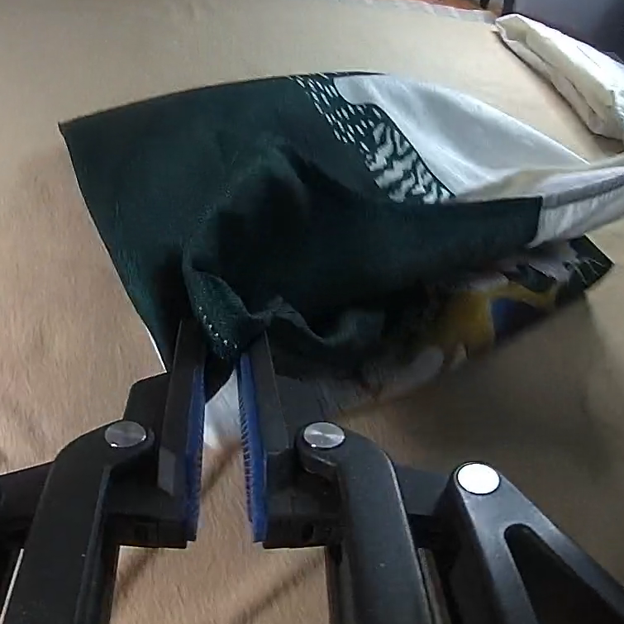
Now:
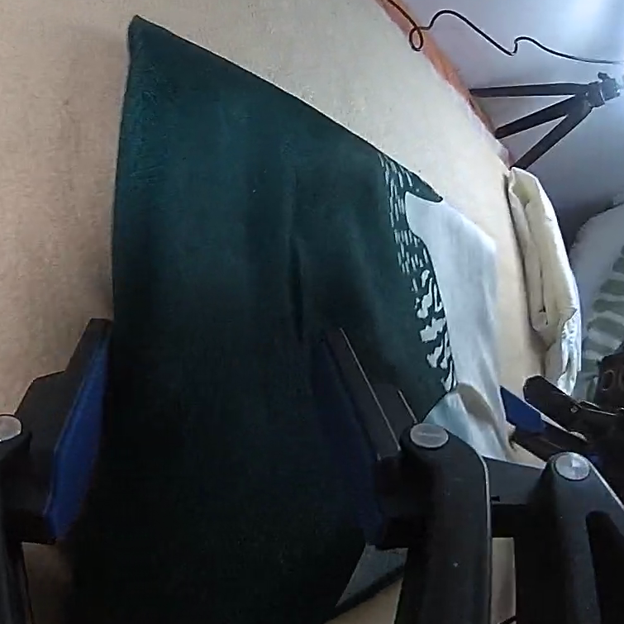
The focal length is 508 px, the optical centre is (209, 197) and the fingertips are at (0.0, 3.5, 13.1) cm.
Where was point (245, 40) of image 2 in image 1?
[139, 87]
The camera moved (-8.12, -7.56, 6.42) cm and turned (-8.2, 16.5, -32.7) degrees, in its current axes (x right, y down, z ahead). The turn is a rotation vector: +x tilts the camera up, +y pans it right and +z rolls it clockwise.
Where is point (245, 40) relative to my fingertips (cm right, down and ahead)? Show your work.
In image 1: (139, 87)
Lens distortion: small
With the camera's turn undone = (139, 87) rotated by (8.2, -16.5, 32.7) degrees = (84, -66)
Parallax in x = 84 - 245 = -161 px
Pixels from centre = 84 - 209 = -125 px
Depth = (focal length * move right - pixels from centre * move ahead) / parallax = (508 * (-8.12) - (-125) * 6.42) / (-161) = (-4124.96 - (-802.5)) / (-161) = -3322.46 / (-161) = 20.6 cm
Right of the camera: about 1.5 cm
Down from the camera: about -6.6 cm
From the fingertips = (right, down, depth) - fingertips = (1.5, -6.6, 20.6) - (0.0, 3.5, 13.1) = (1.5, -10.1, 7.5) cm
Between the fingers? no
